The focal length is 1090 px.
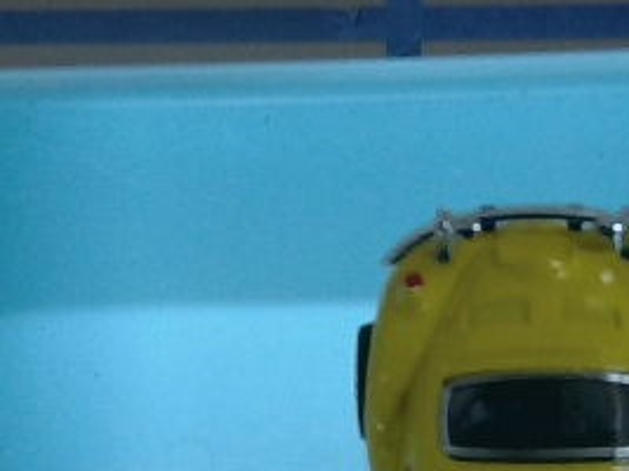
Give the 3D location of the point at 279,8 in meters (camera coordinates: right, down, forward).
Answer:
(-0.010, -0.065, 0.319)

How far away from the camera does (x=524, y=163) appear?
31.0 centimetres

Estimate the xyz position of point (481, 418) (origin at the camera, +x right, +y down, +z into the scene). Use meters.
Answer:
(0.021, 0.023, 0.134)

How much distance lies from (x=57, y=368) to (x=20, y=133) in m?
0.072

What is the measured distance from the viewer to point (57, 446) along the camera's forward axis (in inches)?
13.87

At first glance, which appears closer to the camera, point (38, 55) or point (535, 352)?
point (535, 352)

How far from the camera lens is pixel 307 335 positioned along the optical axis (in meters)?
0.331

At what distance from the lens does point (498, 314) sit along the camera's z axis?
13.8 centimetres

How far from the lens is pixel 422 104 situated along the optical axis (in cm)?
31.3

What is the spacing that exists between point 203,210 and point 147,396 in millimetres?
62

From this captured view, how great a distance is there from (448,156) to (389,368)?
0.178 m

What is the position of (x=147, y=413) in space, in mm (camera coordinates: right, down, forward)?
(-51, 55, 345)

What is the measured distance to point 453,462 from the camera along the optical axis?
0.440 ft

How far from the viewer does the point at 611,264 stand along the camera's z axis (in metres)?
0.142

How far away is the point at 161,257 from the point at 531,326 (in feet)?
0.691

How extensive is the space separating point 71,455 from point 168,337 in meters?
0.051

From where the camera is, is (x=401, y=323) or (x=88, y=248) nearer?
(x=401, y=323)

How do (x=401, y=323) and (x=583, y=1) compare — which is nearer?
(x=401, y=323)

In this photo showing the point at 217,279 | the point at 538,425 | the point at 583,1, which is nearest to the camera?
the point at 538,425

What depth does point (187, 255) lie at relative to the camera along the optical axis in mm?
333

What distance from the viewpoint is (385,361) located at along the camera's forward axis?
5.63 inches

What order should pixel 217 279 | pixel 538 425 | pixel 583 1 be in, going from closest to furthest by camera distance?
pixel 538 425, pixel 583 1, pixel 217 279

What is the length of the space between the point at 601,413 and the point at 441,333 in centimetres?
2.3
